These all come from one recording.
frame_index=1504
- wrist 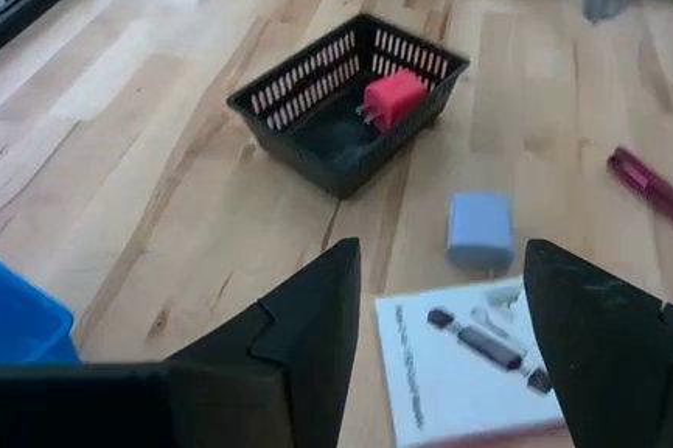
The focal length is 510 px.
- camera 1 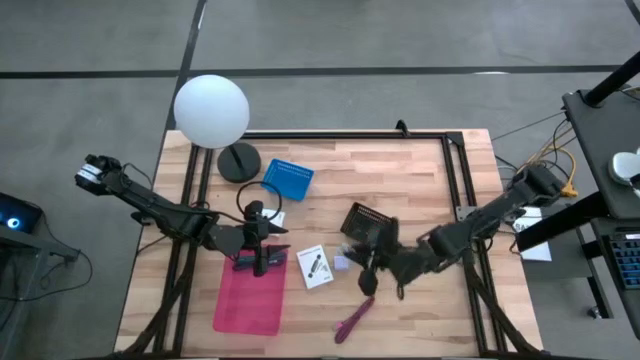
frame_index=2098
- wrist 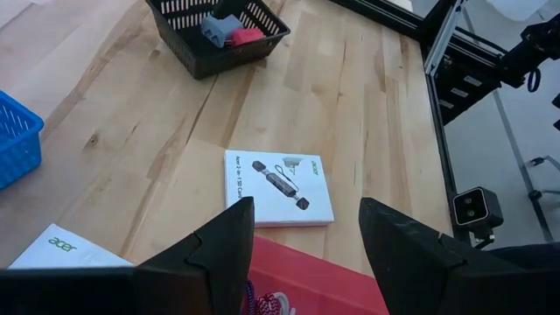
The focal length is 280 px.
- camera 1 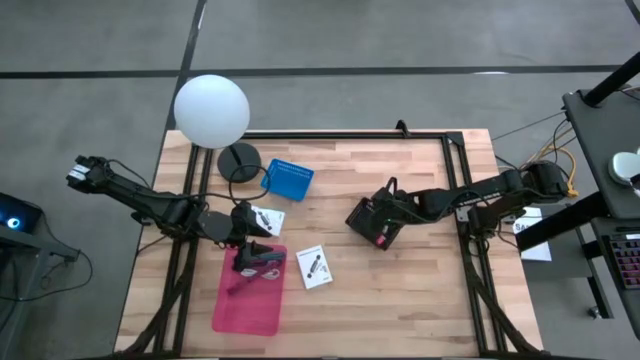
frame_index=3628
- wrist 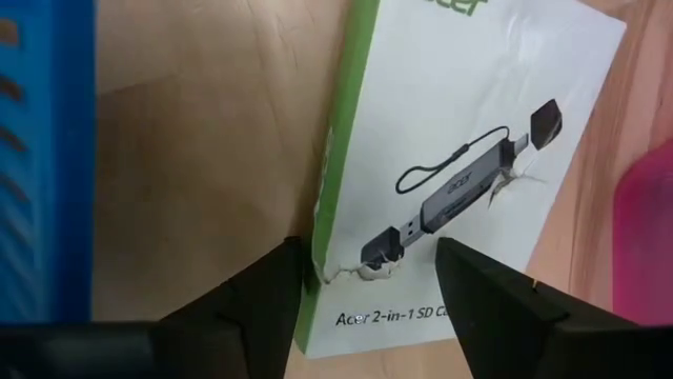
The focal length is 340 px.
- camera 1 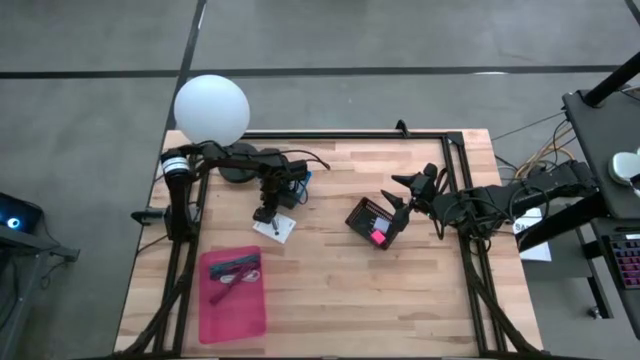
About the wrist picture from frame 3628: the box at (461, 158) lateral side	right
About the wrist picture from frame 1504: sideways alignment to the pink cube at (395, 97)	left 1.4 cm
